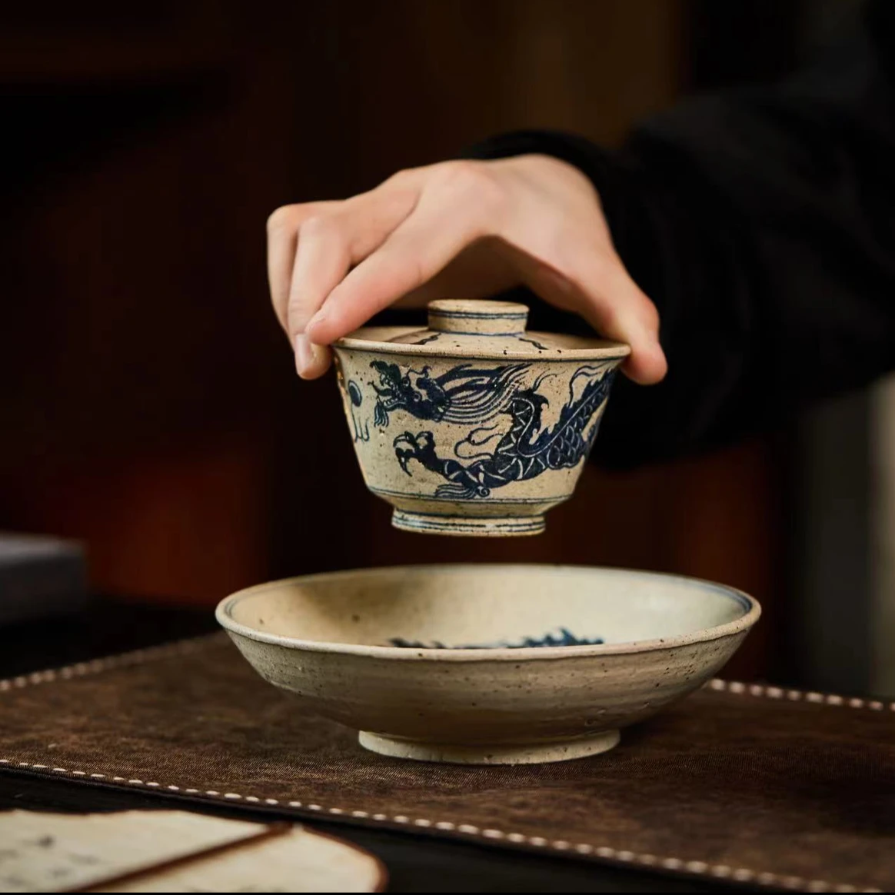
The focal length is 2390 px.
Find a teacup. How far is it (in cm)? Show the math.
Pixel: (474, 415)
Endpoints: (347, 418), (602, 413)
Apparent size = sqrt((602 - 347)^2 + (418 - 413)^2) = 255 px
Physical size ≈ 8.2 cm
Distance from the camera = focal length * physical size / apparent size = 2390 * 8.2 / 255 = 76.9 cm
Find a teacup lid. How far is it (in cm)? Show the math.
Pixel: (480, 337)
Endpoints: (341, 339), (628, 347)
Apparent size = sqrt((628 - 341)^2 + (347 - 339)^2) = 287 px
Physical size ≈ 9.1 cm
Distance from the camera = focal length * physical size / apparent size = 2390 * 9.1 / 287 = 75.8 cm
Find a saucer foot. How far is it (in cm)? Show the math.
Pixel: (490, 750)
Endpoints: (365, 748), (616, 745)
Apparent size = sqrt((616 - 365)^2 + (748 - 745)^2) = 251 px
Physical size ≈ 7.9 cm
Distance from the camera = focal length * physical size / apparent size = 2390 * 7.9 / 251 = 75.2 cm
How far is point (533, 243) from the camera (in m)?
0.850
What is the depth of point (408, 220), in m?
0.823
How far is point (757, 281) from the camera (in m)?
1.099
